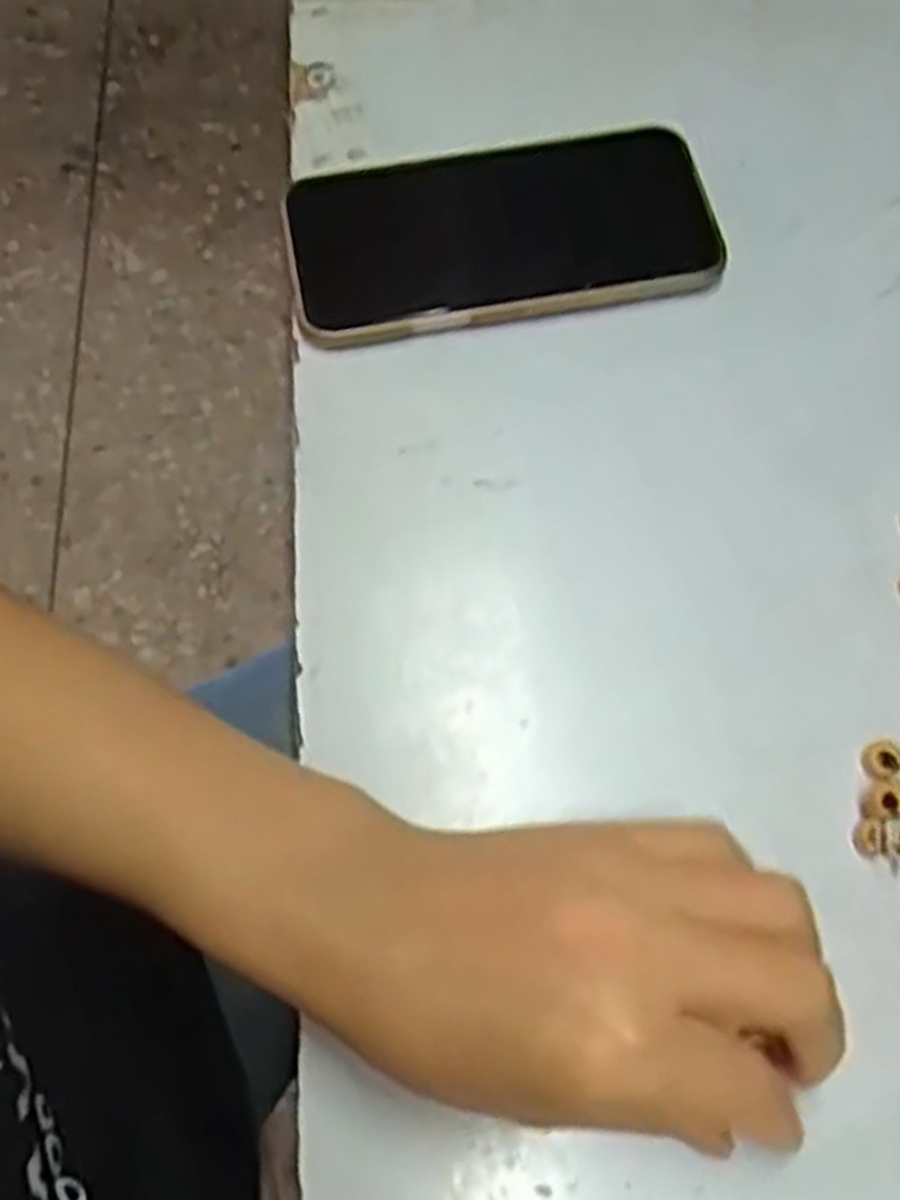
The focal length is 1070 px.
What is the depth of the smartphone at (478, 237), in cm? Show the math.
Opposite edges: (290, 267), (709, 204)
Physical size across the line of sight ≈ 16.4 cm
Apparent size = √((709 − 290)² + (267 − 204)²) = 424 px
Depth = focal length × physical size ÷ apparent size = 1070 × 16.4 ÷ 424 = 41.4 cm
